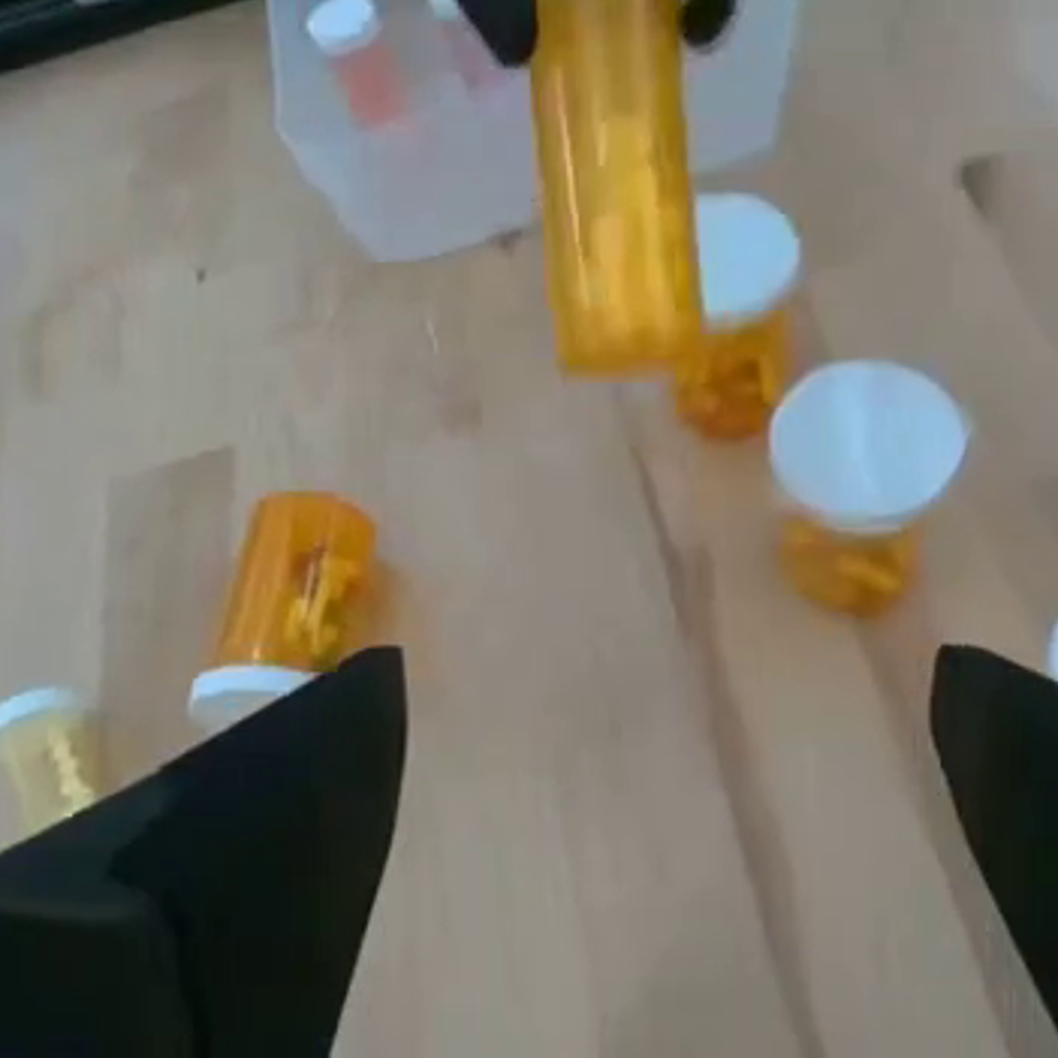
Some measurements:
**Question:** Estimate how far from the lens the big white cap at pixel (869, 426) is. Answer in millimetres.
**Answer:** 235 mm

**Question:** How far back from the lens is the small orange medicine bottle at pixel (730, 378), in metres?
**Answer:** 0.299 m

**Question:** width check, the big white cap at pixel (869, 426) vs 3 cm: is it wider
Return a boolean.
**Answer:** true

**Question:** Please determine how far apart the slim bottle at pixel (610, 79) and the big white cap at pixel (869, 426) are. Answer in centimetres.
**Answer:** 12.6 cm

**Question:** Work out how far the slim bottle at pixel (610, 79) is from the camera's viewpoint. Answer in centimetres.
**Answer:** 13.3 cm

